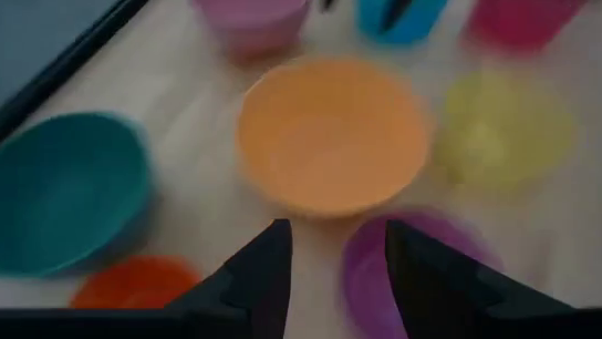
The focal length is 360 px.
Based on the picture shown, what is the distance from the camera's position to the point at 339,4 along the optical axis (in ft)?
1.67

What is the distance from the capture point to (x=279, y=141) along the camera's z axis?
372 millimetres

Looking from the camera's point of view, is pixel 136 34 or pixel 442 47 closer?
pixel 442 47

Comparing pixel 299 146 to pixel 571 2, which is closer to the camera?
pixel 299 146

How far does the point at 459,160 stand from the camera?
358 millimetres

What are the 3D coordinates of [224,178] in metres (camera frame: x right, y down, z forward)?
(-0.077, 0.009, 0.362)

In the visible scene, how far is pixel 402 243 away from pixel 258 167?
9.98 inches

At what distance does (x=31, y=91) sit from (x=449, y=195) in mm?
477

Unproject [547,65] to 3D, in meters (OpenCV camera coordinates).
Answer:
(0.298, -0.125, 0.425)

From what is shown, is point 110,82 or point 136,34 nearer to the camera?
point 110,82

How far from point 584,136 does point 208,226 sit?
1.298 ft

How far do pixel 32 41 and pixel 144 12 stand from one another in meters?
1.62

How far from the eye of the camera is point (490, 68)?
1.401 feet

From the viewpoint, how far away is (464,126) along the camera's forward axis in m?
0.38

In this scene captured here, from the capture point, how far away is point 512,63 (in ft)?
1.41

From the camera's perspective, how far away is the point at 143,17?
516 millimetres

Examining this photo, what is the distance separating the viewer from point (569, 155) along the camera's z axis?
0.35 m

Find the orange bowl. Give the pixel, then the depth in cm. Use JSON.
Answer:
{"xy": [333, 136], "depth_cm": 38.1}
